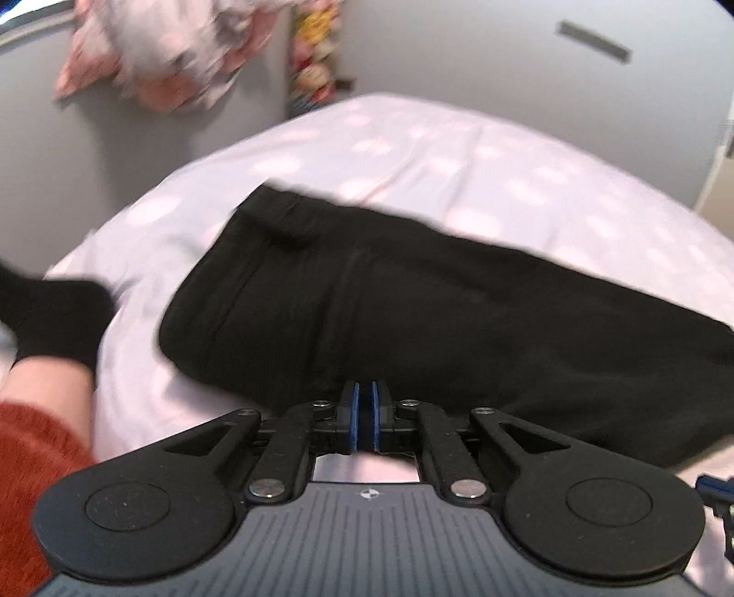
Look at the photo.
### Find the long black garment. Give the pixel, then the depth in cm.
column 413, row 294, 22.5 cm

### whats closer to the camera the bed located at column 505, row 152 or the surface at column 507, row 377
the surface at column 507, row 377

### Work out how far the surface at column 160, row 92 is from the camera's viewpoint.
around 79.4 cm

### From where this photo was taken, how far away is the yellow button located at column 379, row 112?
This photo doesn't show any yellow button.

